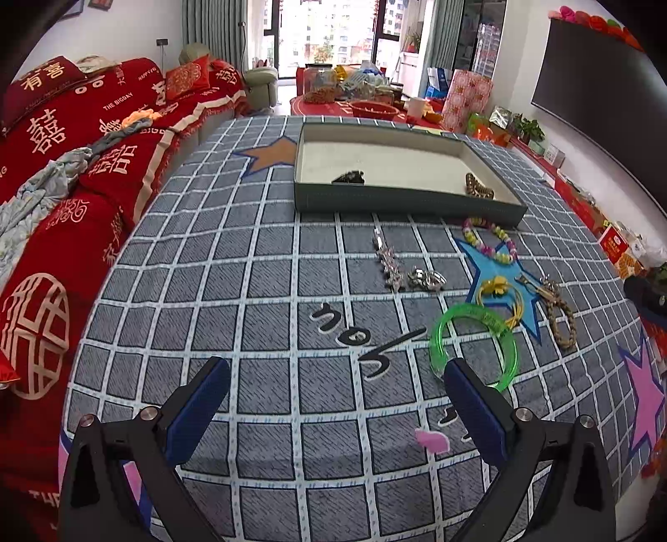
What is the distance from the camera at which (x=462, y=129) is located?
2.085 meters

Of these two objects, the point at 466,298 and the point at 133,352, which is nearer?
the point at 133,352

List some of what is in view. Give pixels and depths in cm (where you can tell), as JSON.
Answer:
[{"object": "flower-bead bracelet", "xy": [491, 239]}, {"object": "tray", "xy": [409, 200], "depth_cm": 24.5}, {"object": "green bangle", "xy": [473, 345]}, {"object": "yellow bracelet", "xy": [500, 292]}, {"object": "checked cloth", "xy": [266, 292], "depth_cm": 19.2}]

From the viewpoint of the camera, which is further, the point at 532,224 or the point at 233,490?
the point at 532,224

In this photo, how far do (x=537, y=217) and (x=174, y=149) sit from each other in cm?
128.4

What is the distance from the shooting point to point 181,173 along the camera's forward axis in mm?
306

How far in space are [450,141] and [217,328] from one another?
461 mm

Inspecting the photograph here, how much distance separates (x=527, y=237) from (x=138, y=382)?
0.440 metres

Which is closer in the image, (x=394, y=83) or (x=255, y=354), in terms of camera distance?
(x=255, y=354)

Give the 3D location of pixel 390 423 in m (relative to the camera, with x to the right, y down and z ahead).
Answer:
(0.033, 0.084, 0.139)

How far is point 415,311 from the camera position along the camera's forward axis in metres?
0.190

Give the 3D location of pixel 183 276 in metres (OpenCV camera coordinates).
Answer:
(-0.135, -0.008, 0.198)

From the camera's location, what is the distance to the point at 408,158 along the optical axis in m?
0.356

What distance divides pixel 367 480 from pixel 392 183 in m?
0.303

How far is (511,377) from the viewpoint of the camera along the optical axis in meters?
0.141

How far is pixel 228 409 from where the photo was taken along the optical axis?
137 millimetres

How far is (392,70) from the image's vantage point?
329.8 cm

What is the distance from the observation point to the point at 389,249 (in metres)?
0.228
